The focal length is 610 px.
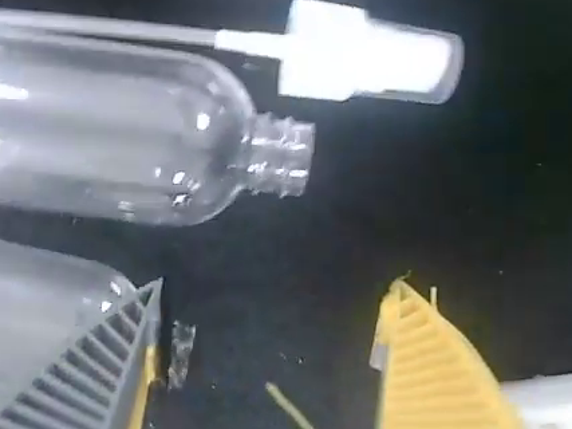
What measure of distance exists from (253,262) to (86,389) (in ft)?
0.31

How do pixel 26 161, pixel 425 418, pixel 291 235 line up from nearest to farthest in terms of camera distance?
pixel 425 418
pixel 26 161
pixel 291 235

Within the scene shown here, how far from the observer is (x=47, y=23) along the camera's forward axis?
16.5cm

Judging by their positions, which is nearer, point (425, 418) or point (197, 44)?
point (425, 418)

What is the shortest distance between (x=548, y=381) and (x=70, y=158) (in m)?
0.16

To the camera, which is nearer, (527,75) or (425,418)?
(425,418)

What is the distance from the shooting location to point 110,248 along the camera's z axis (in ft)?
0.62

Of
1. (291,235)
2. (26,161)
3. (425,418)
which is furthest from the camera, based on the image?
(291,235)

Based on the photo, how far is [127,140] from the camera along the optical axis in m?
0.15

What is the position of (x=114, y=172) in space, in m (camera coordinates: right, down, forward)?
(-0.045, -0.011, 0.157)

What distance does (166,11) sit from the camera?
16.5 cm

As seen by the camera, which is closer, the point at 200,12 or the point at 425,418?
the point at 425,418

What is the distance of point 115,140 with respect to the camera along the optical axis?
15.5 centimetres

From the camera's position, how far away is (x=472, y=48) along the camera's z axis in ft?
0.55

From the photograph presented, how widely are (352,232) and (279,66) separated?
2.10 inches

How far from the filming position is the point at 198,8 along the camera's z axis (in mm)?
165

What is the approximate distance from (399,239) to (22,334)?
0.11 metres

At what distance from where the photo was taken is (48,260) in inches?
7.17

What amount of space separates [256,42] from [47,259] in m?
0.09

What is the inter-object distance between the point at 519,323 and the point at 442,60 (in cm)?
8.4

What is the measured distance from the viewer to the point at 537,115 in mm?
172

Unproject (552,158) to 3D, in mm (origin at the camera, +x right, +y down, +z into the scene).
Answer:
(73, -15, 176)

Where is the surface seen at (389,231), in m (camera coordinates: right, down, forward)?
(0.030, 0.005, 0.183)
